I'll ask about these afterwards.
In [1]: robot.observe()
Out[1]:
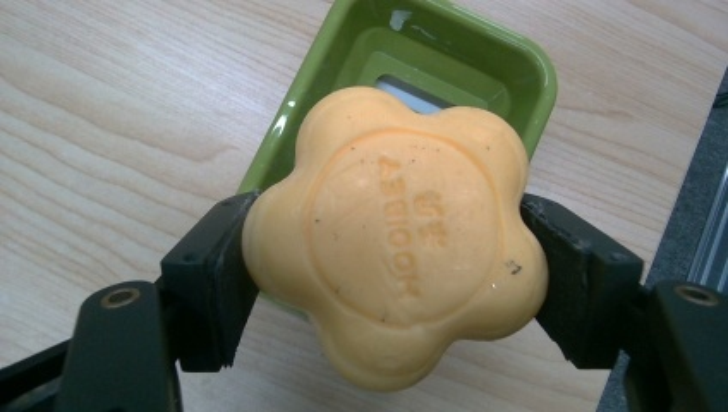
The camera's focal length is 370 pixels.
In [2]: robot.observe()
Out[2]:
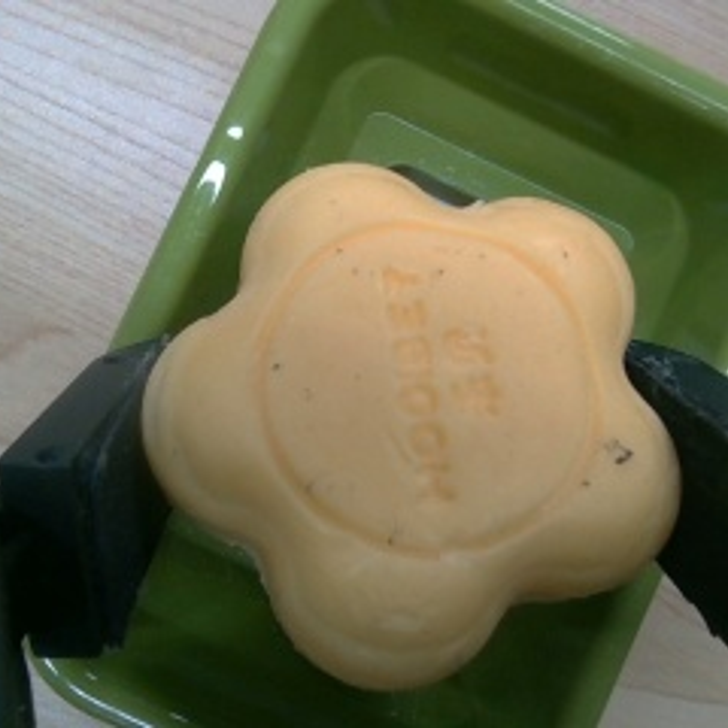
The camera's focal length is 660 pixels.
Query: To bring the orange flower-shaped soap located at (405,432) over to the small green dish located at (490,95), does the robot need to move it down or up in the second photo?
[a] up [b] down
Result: a
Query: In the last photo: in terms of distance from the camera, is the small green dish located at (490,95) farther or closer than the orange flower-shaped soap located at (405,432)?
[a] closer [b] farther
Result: b
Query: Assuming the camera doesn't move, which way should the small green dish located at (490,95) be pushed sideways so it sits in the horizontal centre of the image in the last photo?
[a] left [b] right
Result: a
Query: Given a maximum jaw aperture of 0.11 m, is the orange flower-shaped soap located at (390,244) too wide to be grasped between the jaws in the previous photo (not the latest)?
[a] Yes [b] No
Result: b
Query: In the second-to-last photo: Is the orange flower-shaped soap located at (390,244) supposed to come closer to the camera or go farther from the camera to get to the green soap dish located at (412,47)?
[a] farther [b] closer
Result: a
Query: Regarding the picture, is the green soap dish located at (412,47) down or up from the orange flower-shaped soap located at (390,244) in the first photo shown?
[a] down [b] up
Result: b
